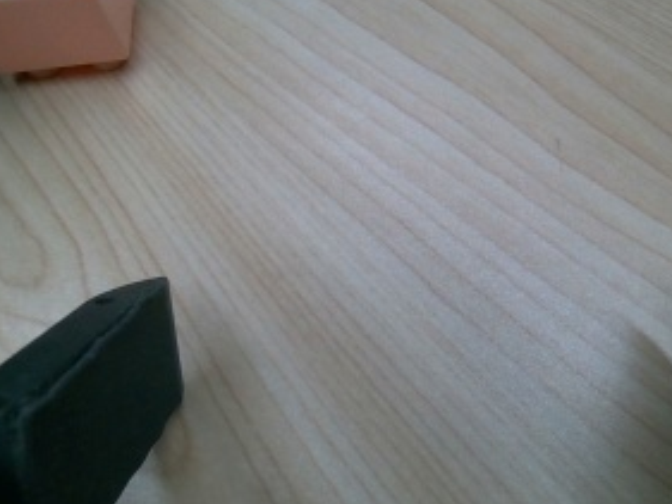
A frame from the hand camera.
[request] How far into the scene is the peach block at [39, 15], counting from the camera?
[reply] About 119 millimetres.
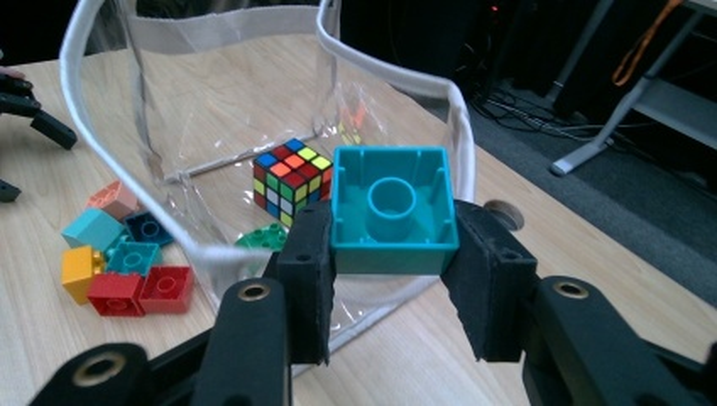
[request] How far into the scene is the point at [171, 242], counting from the camera?
[reply] About 335 millimetres.
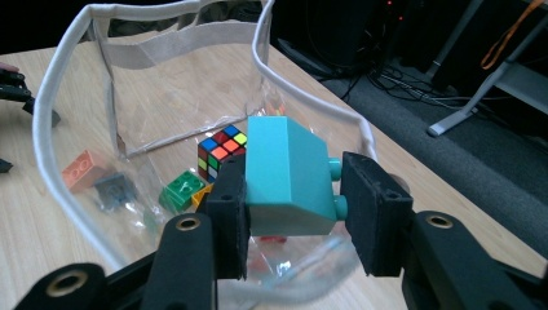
[request] How far into the scene is the colour-tiled puzzle cube at [220, 150], counting from the camera?
[reply] About 331 millimetres.
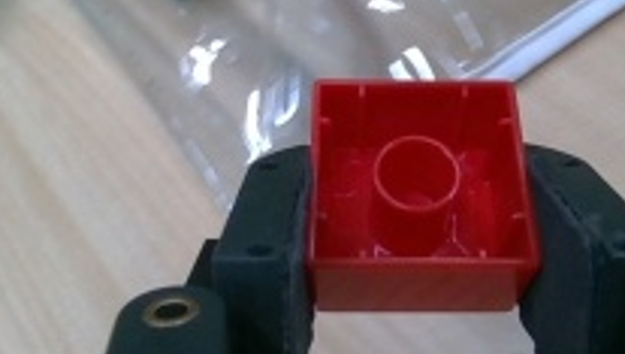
[request] How far into the scene is the point at [514, 158], counting from the camera?
[reply] About 92 millimetres.
